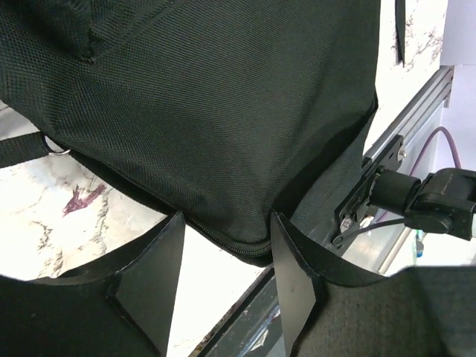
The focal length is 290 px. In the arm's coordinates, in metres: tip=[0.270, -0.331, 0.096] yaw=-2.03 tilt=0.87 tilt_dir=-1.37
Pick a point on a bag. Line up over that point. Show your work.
Bag: pixel (225, 111)
Spot straight below the gripper: (195, 201)
Gap right in the image ≈ 0.027 m
Gap up in the image ≈ 0.048 m
Image right, in the arm's axes = (cos(yaw), sin(yaw)) = (cos(-2.03), sin(-2.03)) = (-0.443, -0.896)
Image up, in the arm's axes = (-sin(yaw), cos(yaw)) = (0.896, -0.443)
Move = gap right * image right + gap up * image up = 0.027 * (-0.443, -0.896) + 0.048 * (0.896, -0.443) = (0.031, -0.045) m
Goal = tip + move = (0.270, -0.331) + (0.031, -0.045) = (0.301, -0.376) m
Distance to move = sqrt(0.031^2 + (-0.045)^2) = 0.055 m
Lined up already (within 0.02 m)? 0.055 >= 0.02, so no
